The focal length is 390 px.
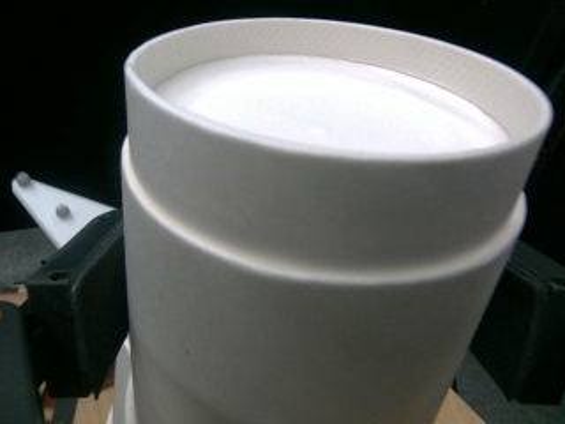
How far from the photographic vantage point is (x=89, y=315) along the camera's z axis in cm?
6.4

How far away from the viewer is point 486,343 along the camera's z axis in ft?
0.263

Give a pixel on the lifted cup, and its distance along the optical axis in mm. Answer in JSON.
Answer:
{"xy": [323, 230], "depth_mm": 45}

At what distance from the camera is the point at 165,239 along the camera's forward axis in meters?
0.051

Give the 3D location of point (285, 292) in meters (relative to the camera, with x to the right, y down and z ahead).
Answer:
(0.000, 0.010, 0.048)

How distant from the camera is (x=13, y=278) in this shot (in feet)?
3.695

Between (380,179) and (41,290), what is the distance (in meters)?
0.055

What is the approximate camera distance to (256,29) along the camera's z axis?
0.082 meters

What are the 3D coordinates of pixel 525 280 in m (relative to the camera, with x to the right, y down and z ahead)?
(0.041, 0.012, 0.070)

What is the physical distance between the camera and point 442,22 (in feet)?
4.555

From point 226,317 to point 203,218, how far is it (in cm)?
1.4

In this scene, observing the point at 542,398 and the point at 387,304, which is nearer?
the point at 387,304

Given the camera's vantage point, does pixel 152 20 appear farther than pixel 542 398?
Yes

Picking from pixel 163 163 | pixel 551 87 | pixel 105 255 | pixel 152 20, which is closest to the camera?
pixel 163 163

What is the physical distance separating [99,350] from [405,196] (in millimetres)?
59

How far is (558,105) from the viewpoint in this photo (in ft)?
5.585

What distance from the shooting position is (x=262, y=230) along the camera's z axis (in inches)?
1.80
